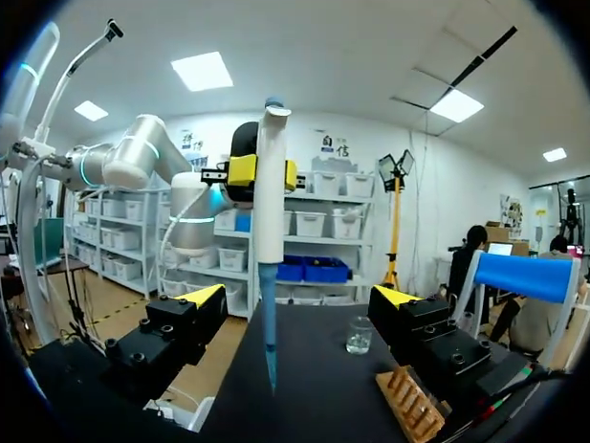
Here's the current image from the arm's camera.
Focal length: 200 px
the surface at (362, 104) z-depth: 217 cm
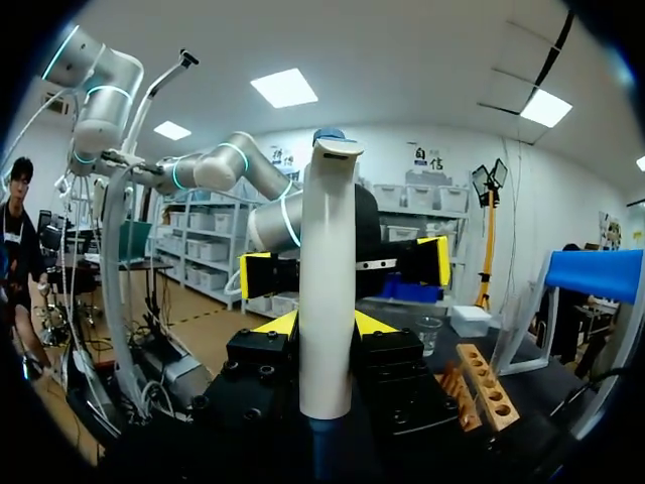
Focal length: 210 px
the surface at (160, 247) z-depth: 331 cm
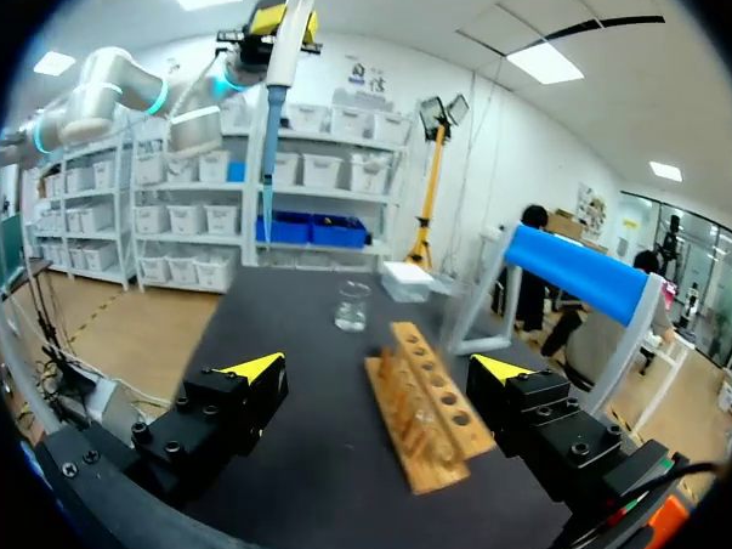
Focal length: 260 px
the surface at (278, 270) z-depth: 76 cm
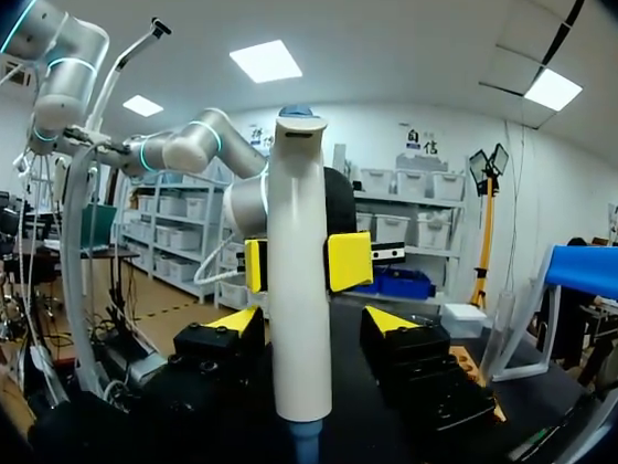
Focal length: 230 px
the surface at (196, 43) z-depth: 152 cm
